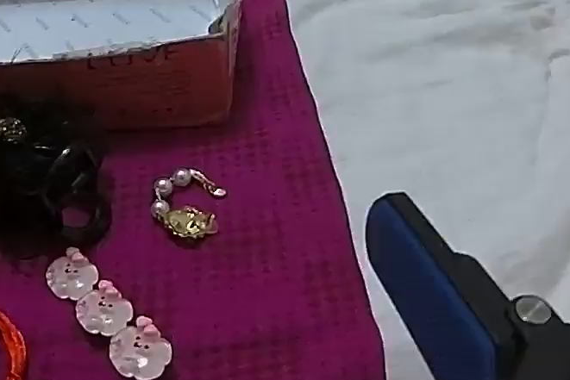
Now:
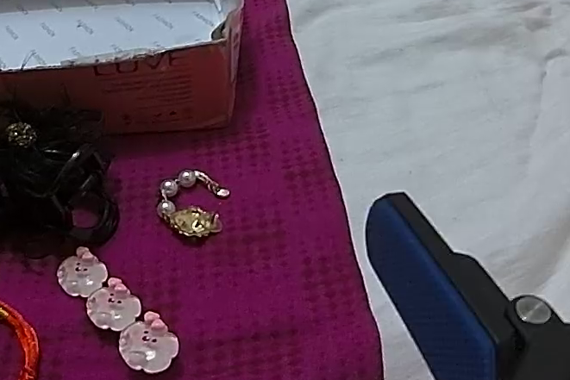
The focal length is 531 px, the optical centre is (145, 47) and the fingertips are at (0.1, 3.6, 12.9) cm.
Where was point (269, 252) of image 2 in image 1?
[268, 255]
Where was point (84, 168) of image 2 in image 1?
[76, 165]
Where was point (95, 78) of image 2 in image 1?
[88, 72]
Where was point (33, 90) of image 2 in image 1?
[24, 83]
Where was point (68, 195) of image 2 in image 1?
[59, 193]
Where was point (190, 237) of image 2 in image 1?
[185, 238]
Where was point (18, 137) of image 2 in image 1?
[7, 132]
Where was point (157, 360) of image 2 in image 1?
[149, 367]
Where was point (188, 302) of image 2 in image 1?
[184, 306]
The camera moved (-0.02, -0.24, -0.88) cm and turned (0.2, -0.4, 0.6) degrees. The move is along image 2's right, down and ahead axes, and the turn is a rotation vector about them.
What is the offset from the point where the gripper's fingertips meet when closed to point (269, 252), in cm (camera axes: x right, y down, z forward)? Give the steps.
In image 1: (268, 255)
Lens distortion: too large to triangulate
Depth by eye ≈ 18.7 cm
Right of the camera ≈ 4.7 cm
Down from the camera ≈ 7.8 cm
Offset = (right, down, depth) − fingertips = (4.7, 7.8, 18.7) − (0.1, 3.6, 12.9) = (4.6, 4.2, 5.8) cm
Between the fingers? no
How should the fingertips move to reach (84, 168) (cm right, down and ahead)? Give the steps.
In image 1: (76, 165)
Lens distortion: small
Without the rotation = (76, 165) rotated by (-0.2, 0.4, -0.6) degrees = (81, 168)
Shift in x = 81 − 84 = -3 px, too small to triangulate
Depth by eye ≈ 20.6 cm
Right of the camera = (x − centre x) × depth ÷ focal length = (84 − 145) × 20.6 ÷ 531 = -2.4 cm
Down from the camera = (y − centre y) × depth ÷ focal length = (168 − 47) × 20.6 ÷ 531 = 4.7 cm
Offset = (right, down, depth) − fingertips = (-2.4, 4.7, 20.6) − (0.1, 3.6, 12.9) = (-2.5, 1.1, 7.7) cm
Between the fingers? no
